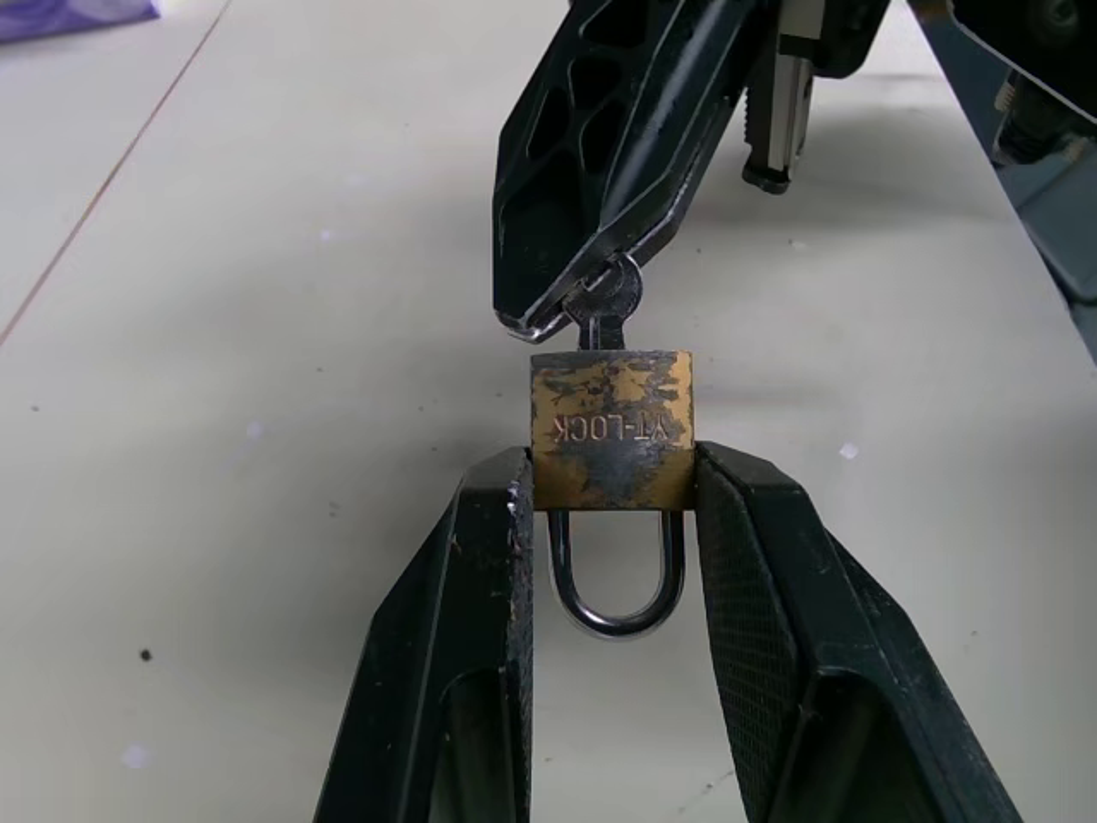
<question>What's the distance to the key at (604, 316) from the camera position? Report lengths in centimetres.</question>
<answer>10.7 cm</answer>
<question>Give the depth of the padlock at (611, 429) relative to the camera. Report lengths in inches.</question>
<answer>3.7 in</answer>
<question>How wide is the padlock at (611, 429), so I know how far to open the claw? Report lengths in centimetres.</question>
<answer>2.3 cm</answer>
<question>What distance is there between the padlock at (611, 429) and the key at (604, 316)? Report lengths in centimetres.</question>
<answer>2.1 cm</answer>
